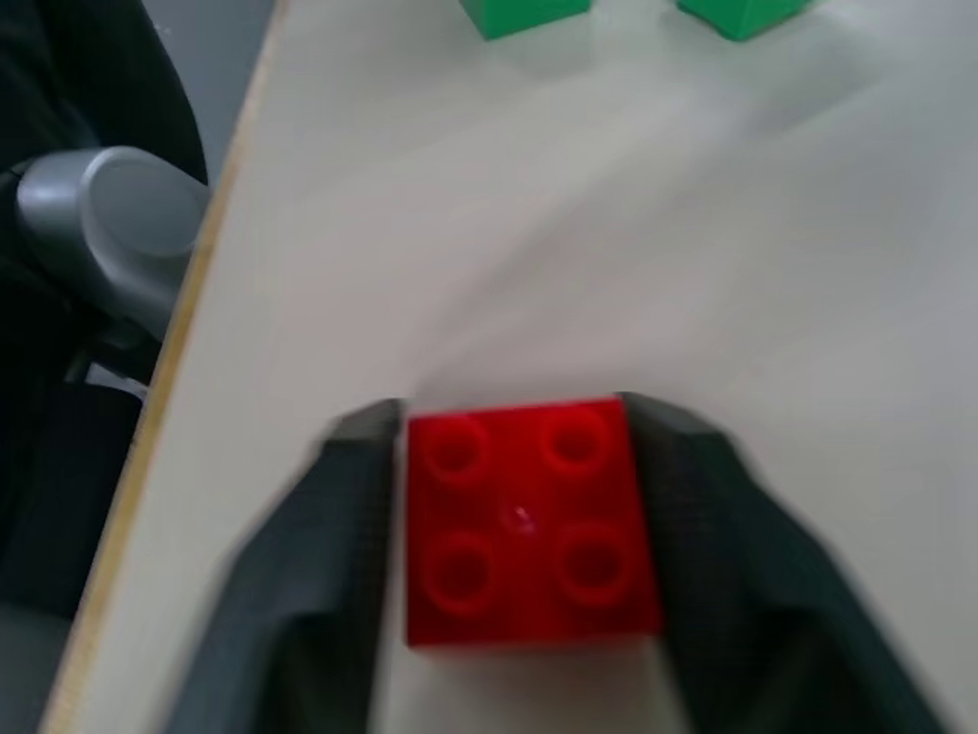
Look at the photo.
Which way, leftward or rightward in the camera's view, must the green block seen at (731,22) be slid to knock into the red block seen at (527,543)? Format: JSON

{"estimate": "leftward"}

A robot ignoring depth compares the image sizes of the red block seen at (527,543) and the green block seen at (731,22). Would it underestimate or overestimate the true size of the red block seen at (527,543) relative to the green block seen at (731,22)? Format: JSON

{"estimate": "overestimate"}

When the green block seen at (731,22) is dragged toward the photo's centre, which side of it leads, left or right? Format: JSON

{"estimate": "left"}

